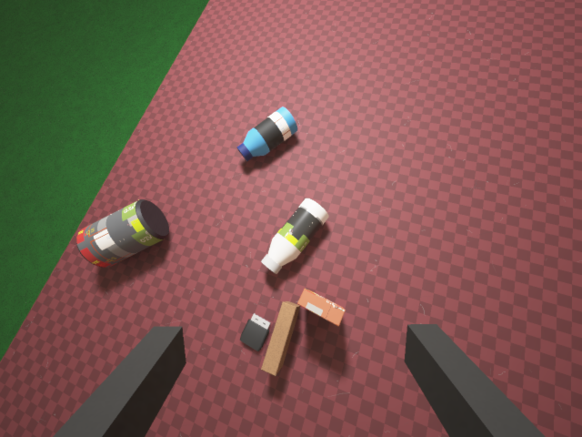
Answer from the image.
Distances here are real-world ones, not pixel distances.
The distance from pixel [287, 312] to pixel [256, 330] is 7 cm.
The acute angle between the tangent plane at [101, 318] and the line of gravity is 90°.
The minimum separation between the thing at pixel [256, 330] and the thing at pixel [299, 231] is 7 cm.
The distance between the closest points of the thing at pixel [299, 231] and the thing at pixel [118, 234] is 17 cm.
